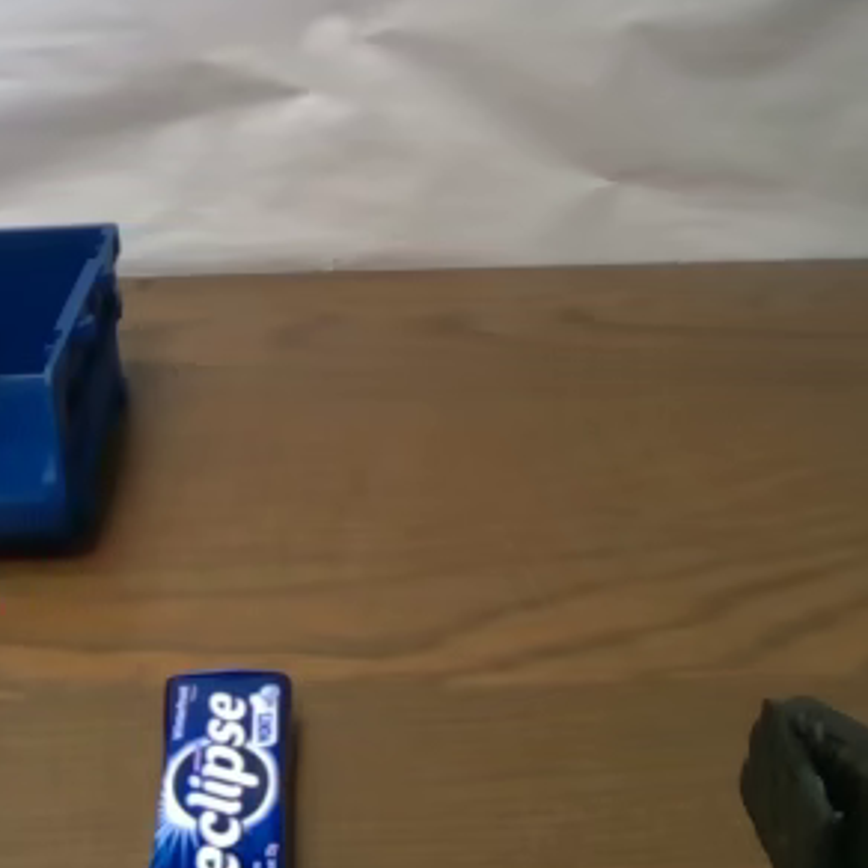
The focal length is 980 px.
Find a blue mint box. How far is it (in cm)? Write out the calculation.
Pixel: (221, 854)
Edges: (159, 795), (289, 795)
Size in the image = 289 - 159 = 130 px
True size ≈ 3.5 cm
Depth = focal length * true size / size in the image = 980 * 3.5 / 130 = 26.4 cm
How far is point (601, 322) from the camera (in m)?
0.545
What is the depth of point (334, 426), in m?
0.457
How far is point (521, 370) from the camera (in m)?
0.501
